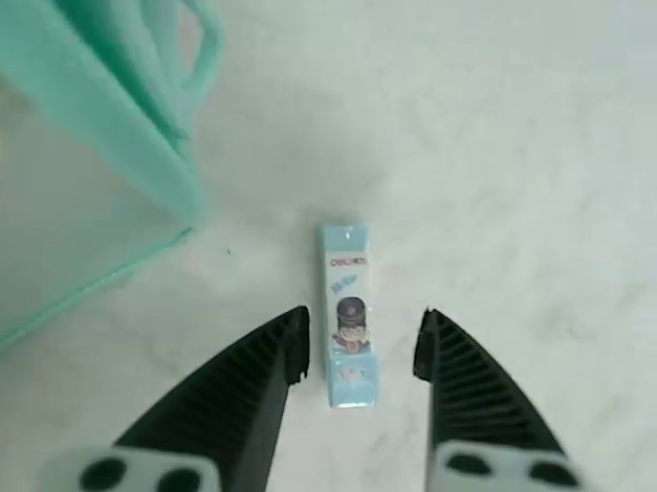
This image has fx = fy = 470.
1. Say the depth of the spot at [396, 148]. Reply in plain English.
The camera is separated from the spot at [396, 148] by 19.0 cm.
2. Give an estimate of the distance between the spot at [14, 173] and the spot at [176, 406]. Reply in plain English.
Measured point to point, the spot at [14, 173] and the spot at [176, 406] are 13.8 cm apart.
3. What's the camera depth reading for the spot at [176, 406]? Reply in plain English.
The camera is separated from the spot at [176, 406] by 9.0 cm.
